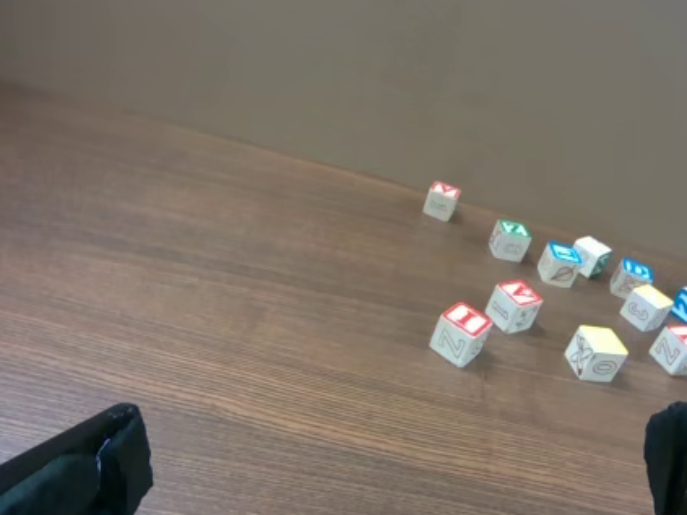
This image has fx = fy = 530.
tool tip to the red-lettered wooden cube near (462, 330) along axis (mm) ... 233
tool tip to the small wooden cube near (645, 307) along axis (mm) ... 338
L/R of the small wooden cube near (645, 307) w.r.t. gripper ... right
